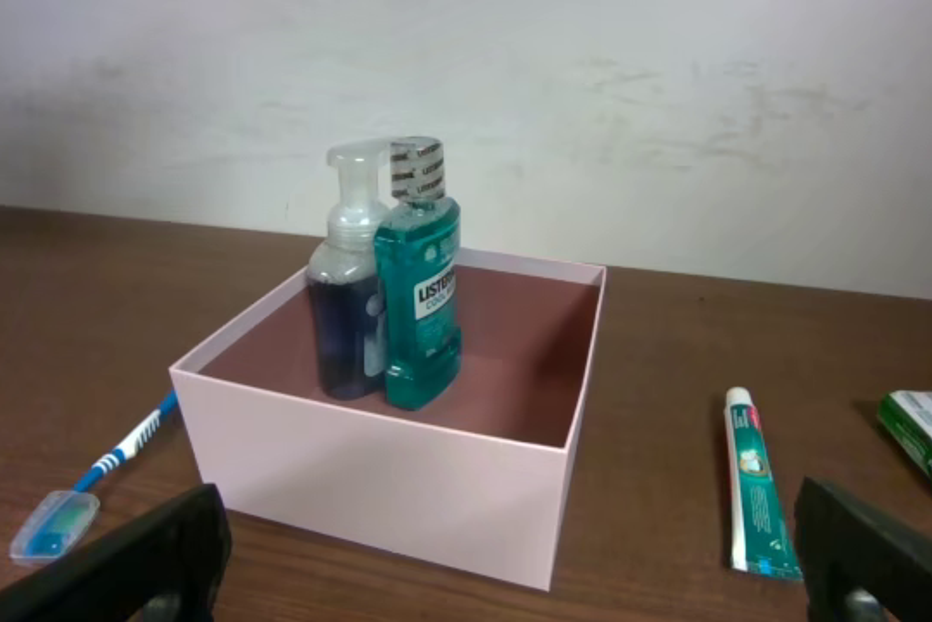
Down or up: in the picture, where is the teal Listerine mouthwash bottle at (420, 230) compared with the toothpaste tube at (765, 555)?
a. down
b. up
b. up
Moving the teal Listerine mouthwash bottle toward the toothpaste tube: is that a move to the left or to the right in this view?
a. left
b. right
b. right
